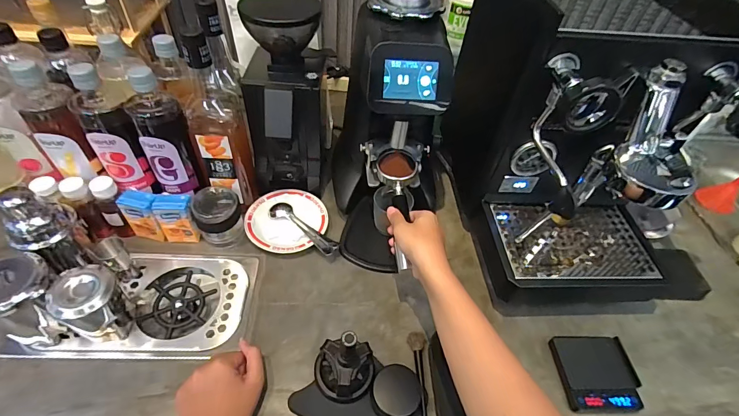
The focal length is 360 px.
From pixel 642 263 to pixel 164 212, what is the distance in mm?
742

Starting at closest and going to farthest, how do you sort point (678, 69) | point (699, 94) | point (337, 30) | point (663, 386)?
1. point (678, 69)
2. point (699, 94)
3. point (663, 386)
4. point (337, 30)

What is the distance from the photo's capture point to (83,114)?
497mm

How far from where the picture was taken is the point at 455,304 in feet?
1.38

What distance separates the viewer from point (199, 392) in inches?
16.73

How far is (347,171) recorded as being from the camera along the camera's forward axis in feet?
2.20

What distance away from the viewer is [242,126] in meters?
0.58

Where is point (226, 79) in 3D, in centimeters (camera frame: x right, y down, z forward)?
(-22.8, -20.4, 57.8)

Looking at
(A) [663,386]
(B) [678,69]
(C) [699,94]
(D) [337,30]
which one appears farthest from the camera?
(D) [337,30]

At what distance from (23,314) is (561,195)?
0.70 meters

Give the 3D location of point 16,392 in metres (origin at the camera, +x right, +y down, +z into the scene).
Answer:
(-0.431, 0.226, 0.444)

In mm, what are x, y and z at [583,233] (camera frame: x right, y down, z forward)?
(348, 42, 591)

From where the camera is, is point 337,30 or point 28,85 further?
point 337,30

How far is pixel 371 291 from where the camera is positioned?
59.4cm

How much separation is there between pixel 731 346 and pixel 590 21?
1.828 ft

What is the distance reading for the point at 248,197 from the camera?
658 millimetres

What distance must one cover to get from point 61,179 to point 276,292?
0.37 meters

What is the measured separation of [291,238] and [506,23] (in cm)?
46.6

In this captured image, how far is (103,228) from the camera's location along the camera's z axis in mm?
605

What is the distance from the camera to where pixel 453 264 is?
0.63 m

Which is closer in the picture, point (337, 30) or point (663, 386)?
point (663, 386)

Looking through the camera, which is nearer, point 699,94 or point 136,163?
point 699,94

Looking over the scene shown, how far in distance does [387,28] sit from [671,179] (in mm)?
412
